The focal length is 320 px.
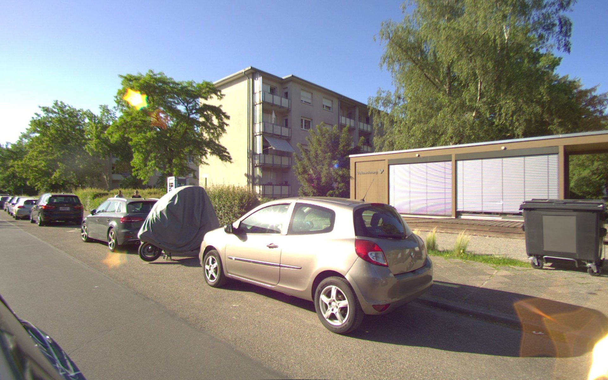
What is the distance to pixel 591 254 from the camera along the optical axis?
5.47 m

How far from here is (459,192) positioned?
11.8m

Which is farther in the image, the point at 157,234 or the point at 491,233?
the point at 491,233

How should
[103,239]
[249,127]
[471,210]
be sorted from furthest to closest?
[249,127]
[471,210]
[103,239]

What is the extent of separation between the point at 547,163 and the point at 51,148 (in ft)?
200

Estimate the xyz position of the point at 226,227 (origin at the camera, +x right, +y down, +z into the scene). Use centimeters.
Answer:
(-130, 67, 564)

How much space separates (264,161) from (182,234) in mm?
20324

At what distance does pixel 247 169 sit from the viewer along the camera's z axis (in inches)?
1108

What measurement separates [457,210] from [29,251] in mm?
13529

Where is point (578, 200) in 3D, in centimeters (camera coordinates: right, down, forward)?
(493, 20, 558)

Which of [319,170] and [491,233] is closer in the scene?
[491,233]

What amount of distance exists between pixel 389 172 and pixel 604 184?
23.6 m

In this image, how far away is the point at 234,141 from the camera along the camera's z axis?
29.7 metres

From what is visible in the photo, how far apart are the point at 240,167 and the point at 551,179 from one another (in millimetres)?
23321

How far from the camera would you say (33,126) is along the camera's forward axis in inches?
2242

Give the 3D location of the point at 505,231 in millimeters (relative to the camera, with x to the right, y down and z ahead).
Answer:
(5853, 1190, 8981)

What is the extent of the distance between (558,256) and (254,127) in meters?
24.6

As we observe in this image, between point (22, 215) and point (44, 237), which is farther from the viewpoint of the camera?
point (22, 215)

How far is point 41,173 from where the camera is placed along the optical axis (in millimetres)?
49383

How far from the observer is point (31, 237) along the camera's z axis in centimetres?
1157

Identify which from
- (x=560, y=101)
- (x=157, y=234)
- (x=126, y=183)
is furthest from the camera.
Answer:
(x=126, y=183)

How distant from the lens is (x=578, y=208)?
18.1 ft

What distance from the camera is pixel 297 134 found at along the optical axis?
1199 inches
